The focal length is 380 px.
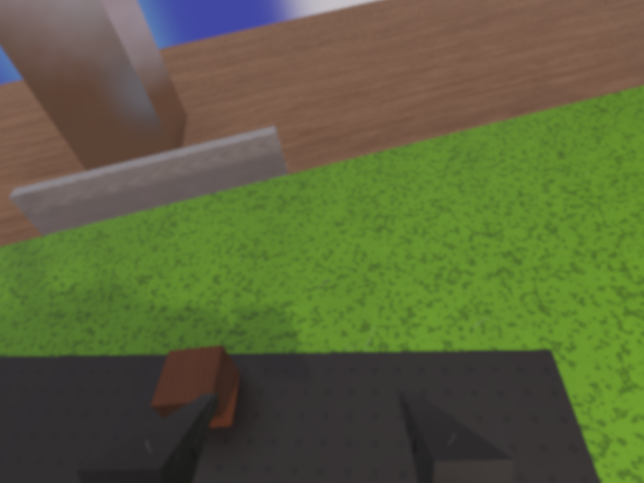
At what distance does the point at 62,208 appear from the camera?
1.333 meters

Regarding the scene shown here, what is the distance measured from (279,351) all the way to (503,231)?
0.203m

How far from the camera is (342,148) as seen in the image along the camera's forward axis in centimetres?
184.5

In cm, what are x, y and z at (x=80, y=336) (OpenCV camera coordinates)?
(-18.9, 7.4, 31.2)

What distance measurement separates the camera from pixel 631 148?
36.0cm

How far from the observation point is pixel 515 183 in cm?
35.3

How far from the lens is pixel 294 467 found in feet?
0.697

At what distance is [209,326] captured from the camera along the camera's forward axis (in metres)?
0.295

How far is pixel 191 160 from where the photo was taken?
1303mm

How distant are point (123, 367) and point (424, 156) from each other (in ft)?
1.107

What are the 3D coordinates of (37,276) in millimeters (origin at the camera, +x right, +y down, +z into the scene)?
(-270, 33, 377)

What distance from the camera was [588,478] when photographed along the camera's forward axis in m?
0.183

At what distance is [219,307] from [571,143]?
1.240ft

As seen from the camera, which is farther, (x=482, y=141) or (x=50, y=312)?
(x=482, y=141)

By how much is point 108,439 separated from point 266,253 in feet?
0.560

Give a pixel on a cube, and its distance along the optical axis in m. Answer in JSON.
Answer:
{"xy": [198, 379], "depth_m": 0.224}
